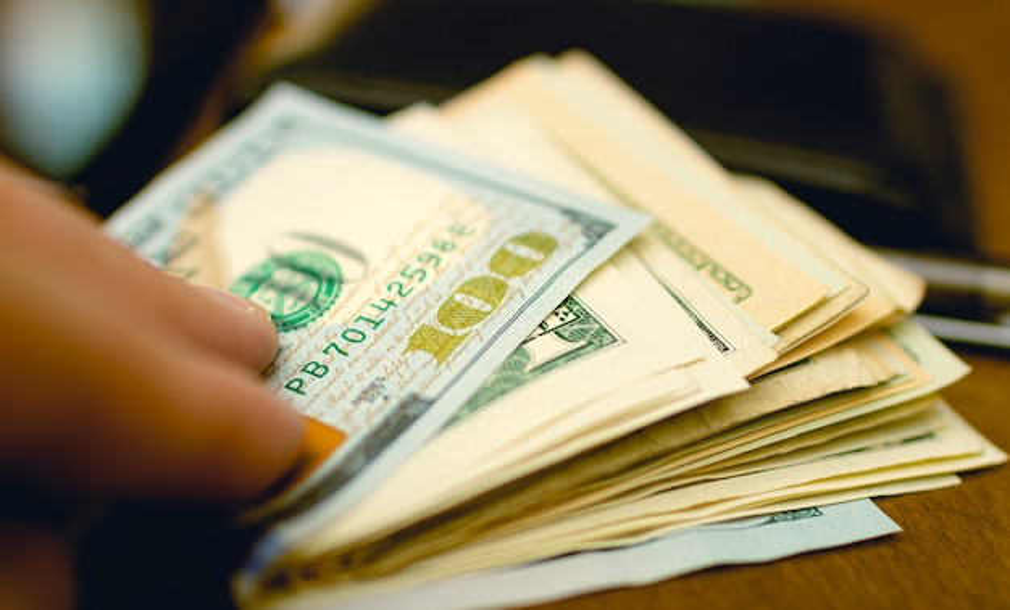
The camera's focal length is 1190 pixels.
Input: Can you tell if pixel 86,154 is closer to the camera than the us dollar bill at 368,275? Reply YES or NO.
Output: NO
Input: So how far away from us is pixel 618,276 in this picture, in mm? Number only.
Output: 175
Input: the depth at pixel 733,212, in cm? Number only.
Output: 19.2
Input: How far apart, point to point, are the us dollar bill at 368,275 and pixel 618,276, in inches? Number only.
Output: 1.5
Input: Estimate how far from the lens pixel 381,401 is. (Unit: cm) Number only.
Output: 15.9
